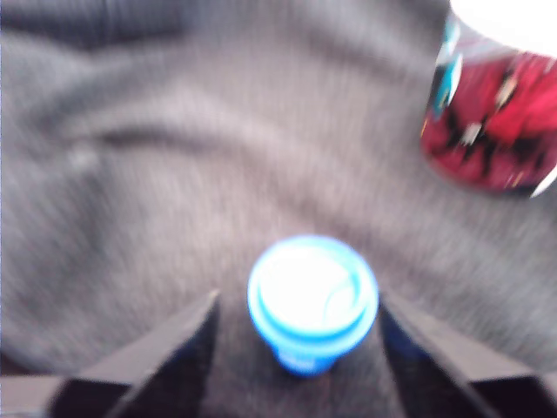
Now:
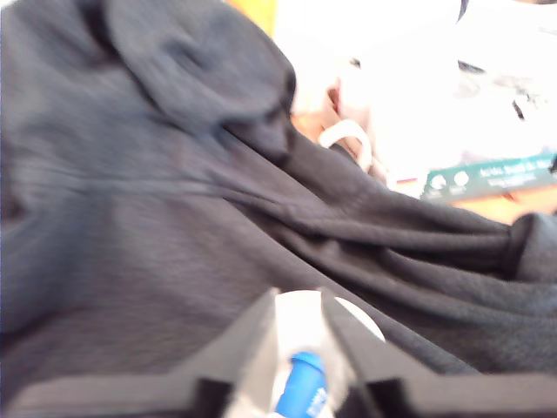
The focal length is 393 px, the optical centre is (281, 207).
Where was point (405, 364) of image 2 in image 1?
on the gripper
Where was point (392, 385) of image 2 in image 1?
on the gripper
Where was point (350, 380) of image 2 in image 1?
on the gripper
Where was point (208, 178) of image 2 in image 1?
out of view
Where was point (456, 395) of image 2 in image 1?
on the gripper
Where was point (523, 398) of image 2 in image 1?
on the gripper
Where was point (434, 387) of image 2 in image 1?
on the gripper
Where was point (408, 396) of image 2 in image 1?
on the gripper
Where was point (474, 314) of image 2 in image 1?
out of view
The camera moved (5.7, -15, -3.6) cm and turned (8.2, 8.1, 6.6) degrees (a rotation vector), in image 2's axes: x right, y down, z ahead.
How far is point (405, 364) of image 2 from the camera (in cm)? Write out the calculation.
Same point in image 1: it moves with the camera, so can't triangulate
Estimated depth: about 8.2 cm
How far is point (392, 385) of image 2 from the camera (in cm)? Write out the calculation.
Same point in image 1: it moves with the camera, so can't triangulate
Estimated depth: about 6.4 cm
